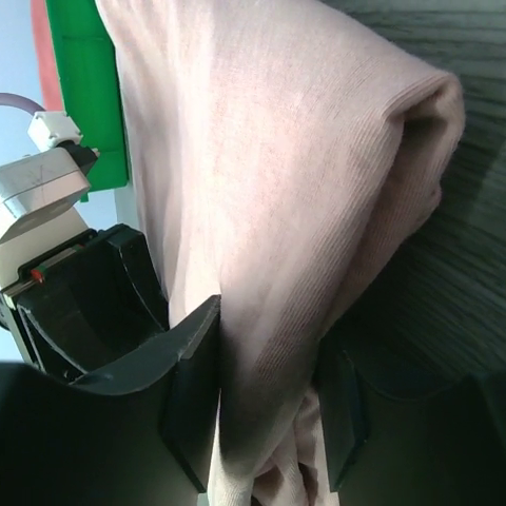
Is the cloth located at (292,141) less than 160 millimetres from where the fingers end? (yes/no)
Yes.

